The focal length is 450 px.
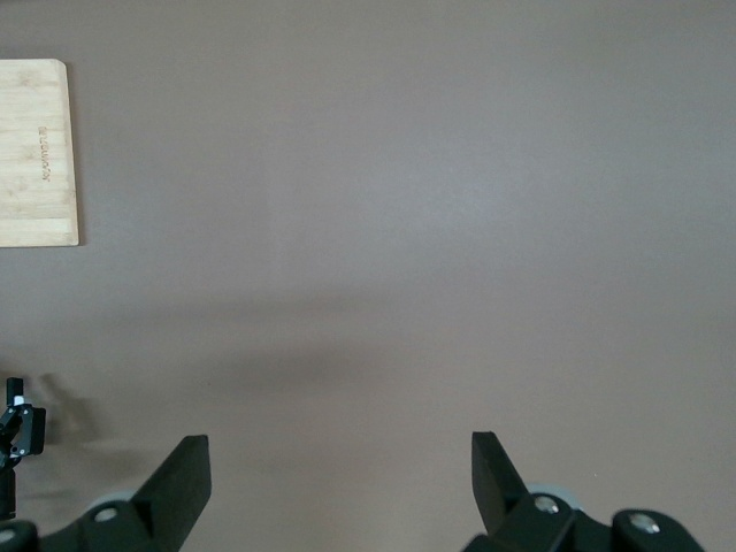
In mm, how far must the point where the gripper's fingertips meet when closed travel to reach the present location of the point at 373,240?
450

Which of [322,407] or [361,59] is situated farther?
[322,407]

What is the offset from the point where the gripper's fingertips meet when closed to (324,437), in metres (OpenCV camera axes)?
(-0.054, 0.164, 0.459)

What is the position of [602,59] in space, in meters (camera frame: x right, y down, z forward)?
(0.302, -0.286, 0.576)

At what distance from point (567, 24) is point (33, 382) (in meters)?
0.874

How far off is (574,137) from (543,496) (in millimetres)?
578

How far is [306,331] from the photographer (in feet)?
2.004

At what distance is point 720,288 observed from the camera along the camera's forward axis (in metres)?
0.597

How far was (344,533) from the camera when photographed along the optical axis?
2.082 feet

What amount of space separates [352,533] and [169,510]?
59.8 centimetres

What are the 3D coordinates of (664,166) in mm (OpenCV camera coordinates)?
(390, -148, 586)

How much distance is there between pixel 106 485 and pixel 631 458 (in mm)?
748

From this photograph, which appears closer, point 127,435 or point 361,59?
point 361,59

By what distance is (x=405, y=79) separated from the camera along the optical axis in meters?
0.582

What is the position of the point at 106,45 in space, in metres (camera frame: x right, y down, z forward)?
(-0.350, -0.308, 0.583)

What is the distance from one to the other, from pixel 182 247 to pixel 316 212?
190mm

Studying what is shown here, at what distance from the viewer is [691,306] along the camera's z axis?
1.969ft

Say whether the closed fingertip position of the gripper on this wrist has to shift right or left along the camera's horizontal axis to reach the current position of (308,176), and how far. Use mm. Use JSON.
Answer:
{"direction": "left", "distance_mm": 72}

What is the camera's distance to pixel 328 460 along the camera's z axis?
0.626m

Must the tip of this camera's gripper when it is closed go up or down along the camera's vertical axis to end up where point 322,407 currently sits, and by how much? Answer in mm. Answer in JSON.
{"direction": "down", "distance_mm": 121}

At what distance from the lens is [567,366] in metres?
0.610

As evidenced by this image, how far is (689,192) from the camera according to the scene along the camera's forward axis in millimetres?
588

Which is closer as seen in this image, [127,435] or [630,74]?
[630,74]

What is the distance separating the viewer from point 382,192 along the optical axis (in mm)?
594

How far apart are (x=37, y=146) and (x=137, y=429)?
0.405m
